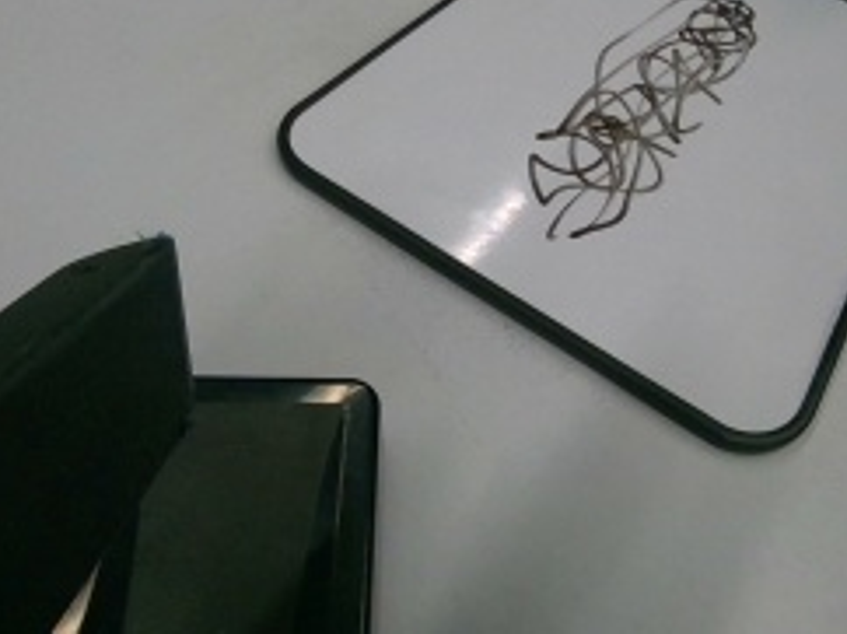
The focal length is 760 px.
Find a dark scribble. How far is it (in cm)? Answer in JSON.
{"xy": [628, 124], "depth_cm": 23.9}
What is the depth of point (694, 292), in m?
0.199
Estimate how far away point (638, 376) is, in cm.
17.9
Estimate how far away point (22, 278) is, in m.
0.184
